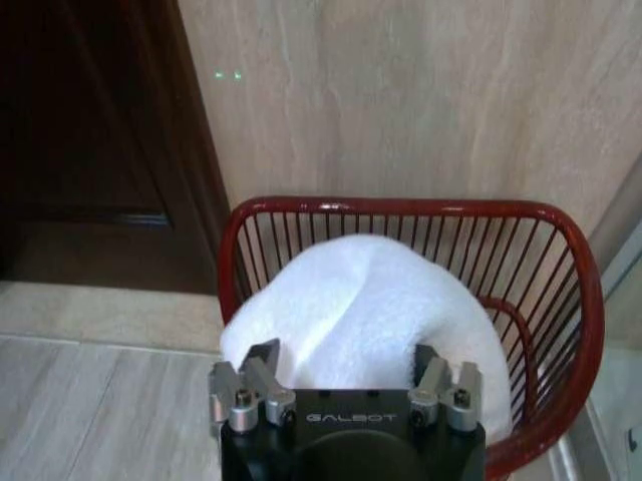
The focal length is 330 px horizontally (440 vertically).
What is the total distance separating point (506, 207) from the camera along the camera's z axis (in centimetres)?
38.4

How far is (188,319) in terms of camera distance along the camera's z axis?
0.732 metres

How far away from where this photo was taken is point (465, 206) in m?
0.384

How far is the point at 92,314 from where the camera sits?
0.770 meters

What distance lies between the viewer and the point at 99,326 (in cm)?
76.3

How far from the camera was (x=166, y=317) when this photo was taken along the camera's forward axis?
743mm
